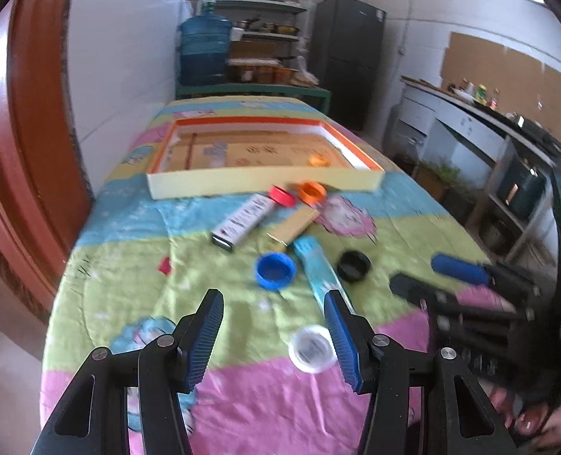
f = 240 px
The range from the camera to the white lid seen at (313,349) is 143 mm.
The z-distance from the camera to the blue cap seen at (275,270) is 190 mm.
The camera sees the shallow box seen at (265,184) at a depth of 270 mm.
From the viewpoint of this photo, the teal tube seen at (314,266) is 188 mm away.
